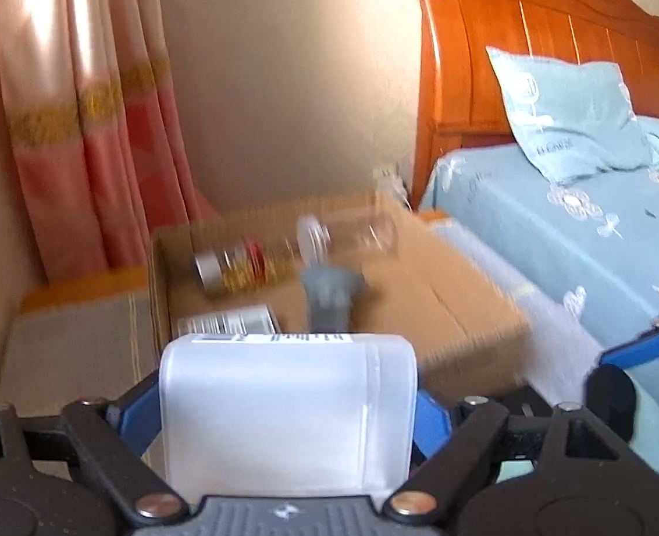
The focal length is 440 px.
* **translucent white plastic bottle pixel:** (288,416)
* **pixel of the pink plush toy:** Not in this picture
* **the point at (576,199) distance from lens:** 36 in
